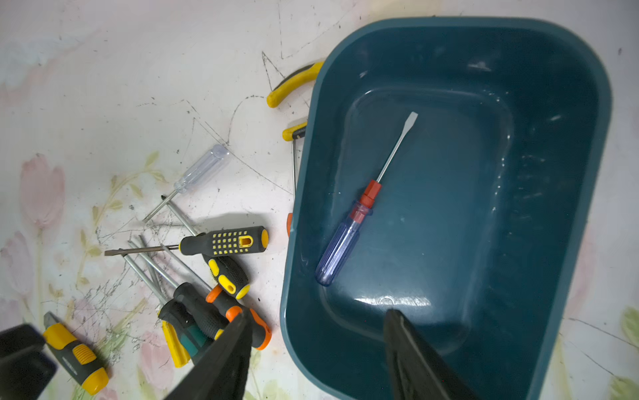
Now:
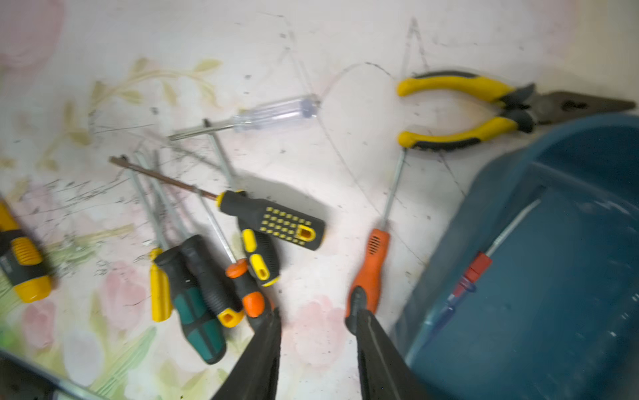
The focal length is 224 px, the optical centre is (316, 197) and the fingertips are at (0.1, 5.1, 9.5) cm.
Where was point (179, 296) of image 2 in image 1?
[182, 336]
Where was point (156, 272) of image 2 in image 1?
[166, 326]
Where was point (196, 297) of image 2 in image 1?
[195, 331]
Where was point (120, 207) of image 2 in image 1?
[133, 289]
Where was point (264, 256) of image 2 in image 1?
[227, 274]
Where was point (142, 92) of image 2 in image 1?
[120, 198]
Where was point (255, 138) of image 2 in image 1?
[198, 191]
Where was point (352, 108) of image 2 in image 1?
[249, 134]
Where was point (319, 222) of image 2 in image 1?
[256, 228]
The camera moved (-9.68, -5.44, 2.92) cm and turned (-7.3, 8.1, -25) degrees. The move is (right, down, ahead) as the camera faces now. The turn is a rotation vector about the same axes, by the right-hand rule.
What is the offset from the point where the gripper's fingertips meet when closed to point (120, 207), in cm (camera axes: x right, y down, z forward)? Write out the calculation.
Same point in image 1: (133, 289)
Lens distortion: small
Corrected for the turn = (133, 289) rotated by (7.3, -8.1, 25) degrees = (59, 167)
Disparity in x = 59 - 120 = -61 px
Pixels from centre = 59 - 316 = -257 px
Depth = (focal length * move right - pixels from centre * move ahead) / disparity = (224 * (-9.68) - (-257) * 2.92) / (-61) = (-2168.32 - (-750.44)) / (-61) = -1417.88 / (-61) = 23.2 cm
Right of the camera = (x - centre x) * depth / focal length = (120 - 316) * 23.2 / 224 = -20.3 cm
Down from the camera = (y - centre y) * depth / focal length = (207 - 197) * 23.2 / 224 = 1.0 cm
From the fingertips = (right, down, depth) - fingertips = (-20.3, 1.0, 23.2) - (0.1, 5.1, 9.5) = (-20.4, -4.1, 13.7) cm
Between the fingers? no
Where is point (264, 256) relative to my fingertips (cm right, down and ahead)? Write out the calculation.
Same point in image 1: (227, 274)
Lens distortion: small
Corrected for the turn = (227, 274) rotated by (7.3, -8.1, 25) degrees = (171, 195)
Disparity in x = 171 - 264 = -93 px
Pixels from centre = 171 - 316 = -145 px
Depth = (focal length * move right - pixels from centre * move ahead) / disparity = (224 * (-9.68) - (-145) * 2.92) / (-93) = (-2168.32 - (-423.4)) / (-93) = -1744.92 / (-93) = 18.8 cm
Right of the camera: about -4.3 cm
Down from the camera: about 4.6 cm
From the fingertips = (right, down, depth) - fingertips = (-4.3, 4.6, 18.8) - (0.1, 5.1, 9.5) = (-4.4, -0.5, 9.3) cm
Between the fingers? no
